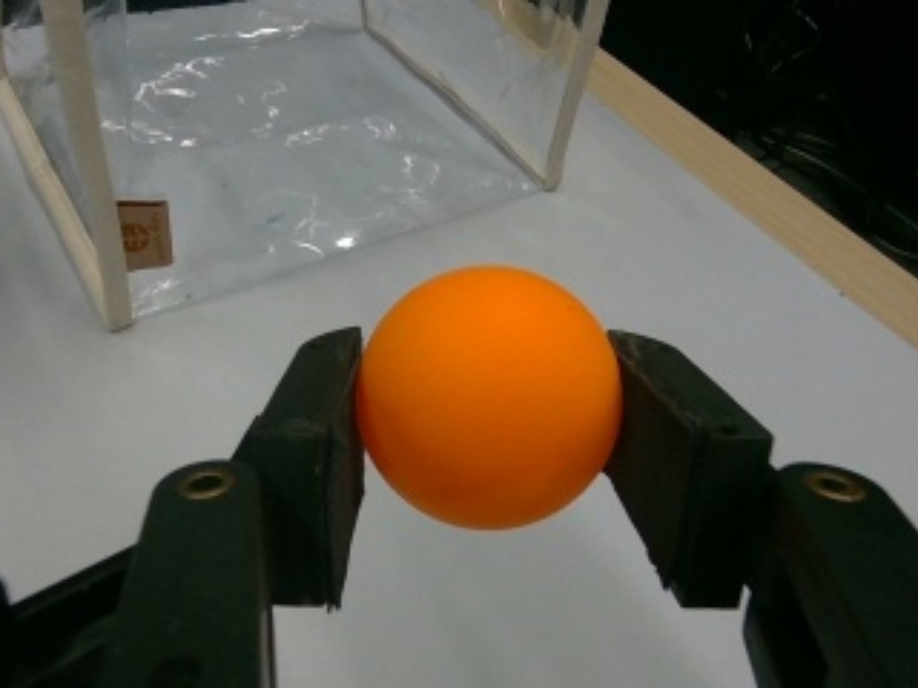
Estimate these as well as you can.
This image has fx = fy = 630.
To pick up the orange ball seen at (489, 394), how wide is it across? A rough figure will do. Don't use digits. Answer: Thirty-six millimetres
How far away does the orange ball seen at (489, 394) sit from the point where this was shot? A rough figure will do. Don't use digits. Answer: Seventy-eight millimetres
